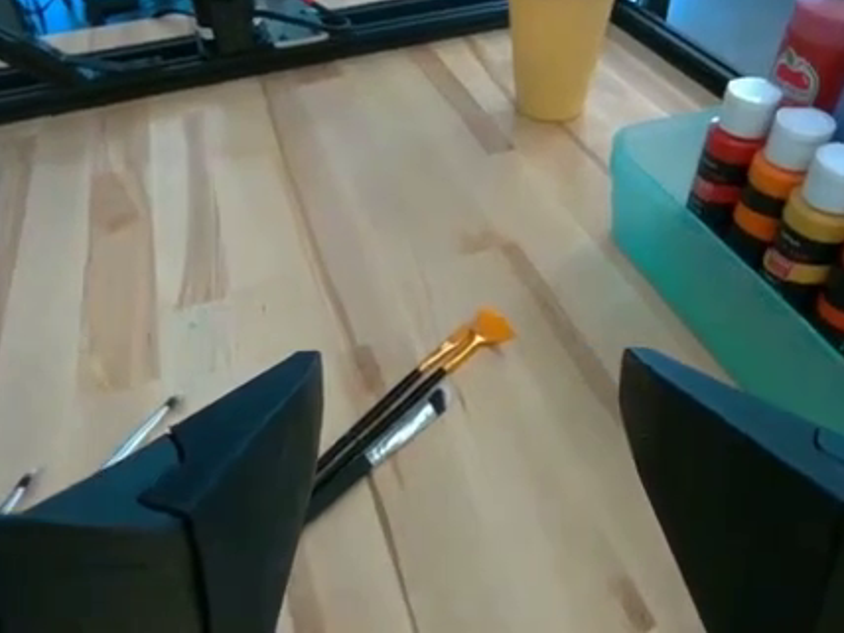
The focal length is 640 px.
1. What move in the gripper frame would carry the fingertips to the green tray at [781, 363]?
Right by 14.6 centimetres, down by 8.0 centimetres and forward by 15.3 centimetres.
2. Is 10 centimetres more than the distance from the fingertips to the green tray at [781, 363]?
No.
